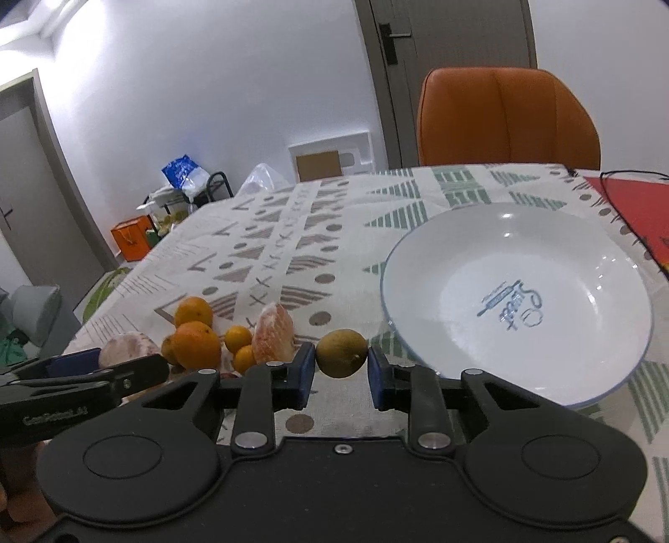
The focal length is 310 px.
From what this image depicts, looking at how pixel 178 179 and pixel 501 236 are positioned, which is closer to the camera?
pixel 501 236

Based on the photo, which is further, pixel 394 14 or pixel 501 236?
pixel 394 14

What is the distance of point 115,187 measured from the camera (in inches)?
76.26

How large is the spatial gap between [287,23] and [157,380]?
5.659 ft

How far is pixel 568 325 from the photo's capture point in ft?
0.596

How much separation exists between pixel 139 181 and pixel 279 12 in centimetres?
154.6

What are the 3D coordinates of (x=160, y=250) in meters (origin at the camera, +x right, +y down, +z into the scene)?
(-0.303, -0.043, 0.451)

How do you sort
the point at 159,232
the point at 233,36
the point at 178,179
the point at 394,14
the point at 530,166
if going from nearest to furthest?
the point at 530,166
the point at 394,14
the point at 233,36
the point at 178,179
the point at 159,232

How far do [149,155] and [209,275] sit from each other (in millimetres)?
2039

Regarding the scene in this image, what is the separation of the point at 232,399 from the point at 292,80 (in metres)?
1.714

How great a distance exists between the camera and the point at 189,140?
1670 mm

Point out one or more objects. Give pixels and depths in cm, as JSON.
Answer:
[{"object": "small yellow-green round fruit", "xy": [342, 353], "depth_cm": 13.1}, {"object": "white plate", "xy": [586, 376], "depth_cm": 13.8}]

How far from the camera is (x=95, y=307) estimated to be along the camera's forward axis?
71.60 inches

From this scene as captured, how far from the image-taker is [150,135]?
65.22 inches

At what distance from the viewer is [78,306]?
74.52 inches

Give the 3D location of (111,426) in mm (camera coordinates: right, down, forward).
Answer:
(-52, 34, 49)

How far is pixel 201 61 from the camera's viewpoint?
134.1 centimetres

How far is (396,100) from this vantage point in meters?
1.398
